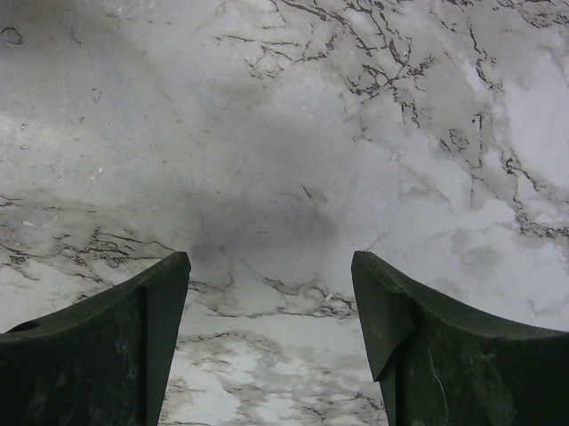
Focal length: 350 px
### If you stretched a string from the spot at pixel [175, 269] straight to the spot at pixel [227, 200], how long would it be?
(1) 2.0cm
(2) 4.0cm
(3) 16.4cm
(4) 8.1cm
2

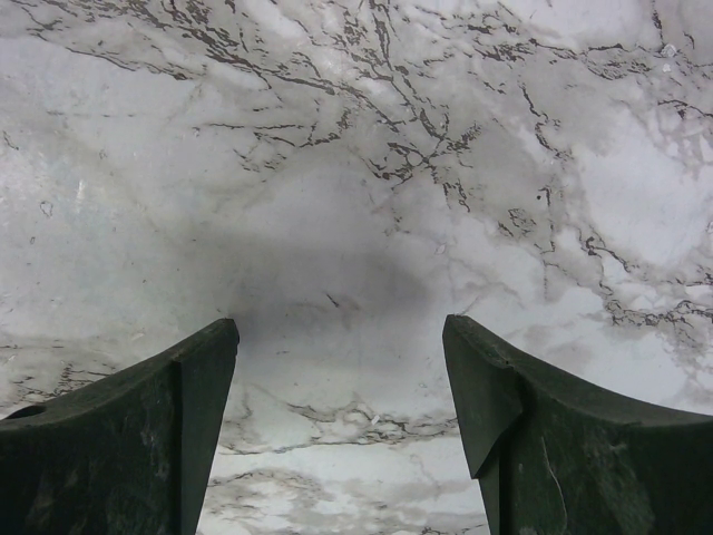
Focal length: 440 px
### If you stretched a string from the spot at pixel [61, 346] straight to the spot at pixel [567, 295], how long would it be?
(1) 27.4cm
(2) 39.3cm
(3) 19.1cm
3

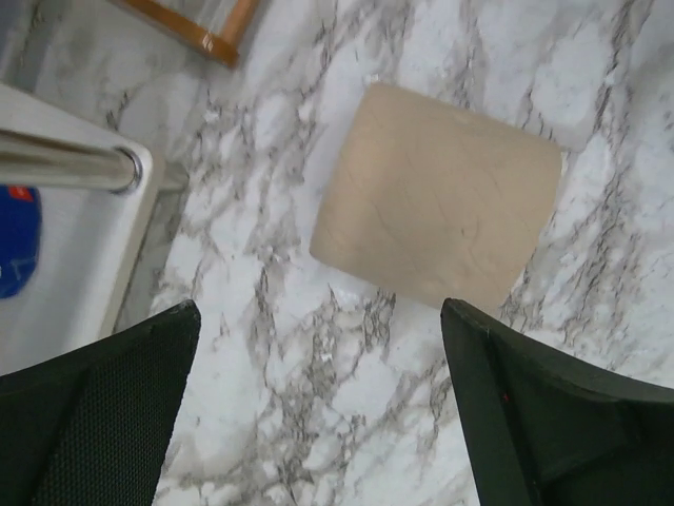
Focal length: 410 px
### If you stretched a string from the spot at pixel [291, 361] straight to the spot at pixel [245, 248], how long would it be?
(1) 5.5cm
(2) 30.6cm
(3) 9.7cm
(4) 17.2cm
3

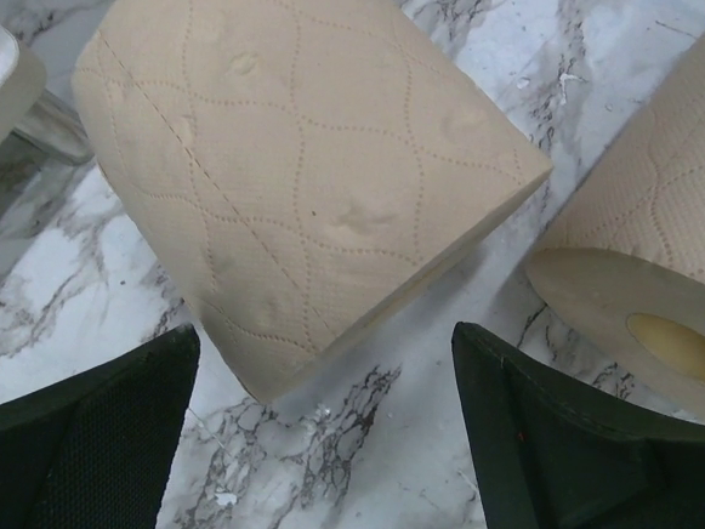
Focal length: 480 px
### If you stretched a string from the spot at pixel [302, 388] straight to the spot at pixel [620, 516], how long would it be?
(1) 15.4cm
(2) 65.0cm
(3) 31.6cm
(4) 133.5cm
1

